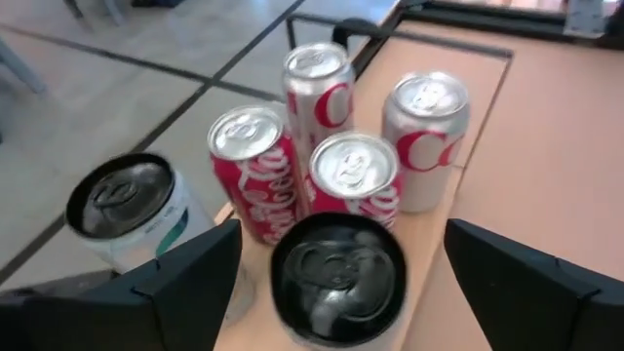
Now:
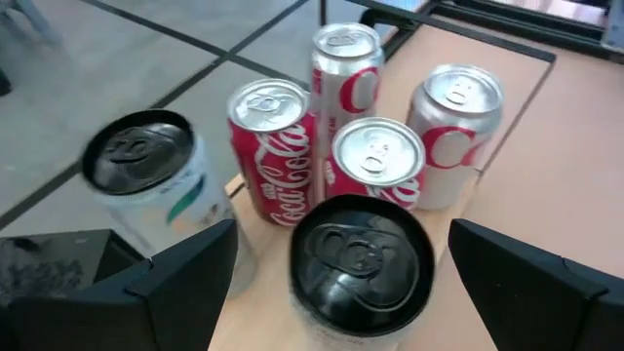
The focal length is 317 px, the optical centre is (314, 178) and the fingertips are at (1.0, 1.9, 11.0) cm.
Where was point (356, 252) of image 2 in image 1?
[333, 266]
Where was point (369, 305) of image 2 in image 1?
[350, 316]
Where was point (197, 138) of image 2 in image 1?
[176, 176]
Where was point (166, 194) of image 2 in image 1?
[151, 232]
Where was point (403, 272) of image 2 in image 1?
[379, 280]
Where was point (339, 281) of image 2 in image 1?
[320, 296]
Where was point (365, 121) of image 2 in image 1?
[337, 137]
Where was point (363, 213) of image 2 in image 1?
[337, 228]
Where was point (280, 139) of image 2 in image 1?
[260, 164]
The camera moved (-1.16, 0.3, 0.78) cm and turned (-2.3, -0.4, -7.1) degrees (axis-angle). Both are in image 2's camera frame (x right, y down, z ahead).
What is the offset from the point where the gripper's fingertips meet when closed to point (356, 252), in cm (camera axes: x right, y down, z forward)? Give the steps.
In image 1: (333, 266)
Lens distortion: small
Without the rotation = (333, 266) rotated by (2.3, 0.4, 7.1) degrees = (325, 254)
Parallax in x = 325 − 356 = -31 px
Pixels from centre = 325 − 314 = 11 px
Depth = (focal length × move right − pixels from centre × move ahead) ÷ parallax = (317 × (-1.16) − 11 × 0.78) ÷ (-31) = (-367.72 − 8.58) ÷ (-31) = -376.3 ÷ (-31) = 12.1 cm
Right of the camera = (x − centre x) × depth ÷ focal length = (356 − 314) × 12.1 ÷ 317 = 1.6 cm
Down from the camera = (y − centre y) × depth ÷ focal length = (252 − 178) × 12.1 ÷ 317 = 2.8 cm
Offset = (right, down, depth) − fingertips = (1.6, 2.8, 12.1) − (1.0, 1.9, 11.0) = (0.6, 0.9, 1.1) cm
Between the fingers? maybe
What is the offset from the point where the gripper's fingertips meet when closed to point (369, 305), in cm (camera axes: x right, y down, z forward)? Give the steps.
In image 1: (350, 316)
Lens distortion: small
Without the rotation = (350, 316) rotated by (2.3, 0.4, 7.1) degrees = (335, 305)
Parallax in x = 335 − 369 = -34 px
Pixels from centre = 335 − 314 = 21 px
Depth = (focal length × move right − pixels from centre × move ahead) ÷ parallax = (317 × (-1.16) − 21 × 0.78) ÷ (-34) = (-367.72 − 16.38) ÷ (-34) = -384.1 ÷ (-34) = 11.3 cm
Right of the camera = (x − centre x) × depth ÷ focal length = (369 − 314) × 11.3 ÷ 317 = 2.0 cm
Down from the camera = (y − centre y) × depth ÷ focal length = (305 − 178) × 11.3 ÷ 317 = 4.5 cm
Offset = (right, down, depth) − fingertips = (2.0, 4.5, 11.3) − (1.0, 1.9, 11.0) = (1.0, 2.6, 0.3) cm
Between the fingers? no
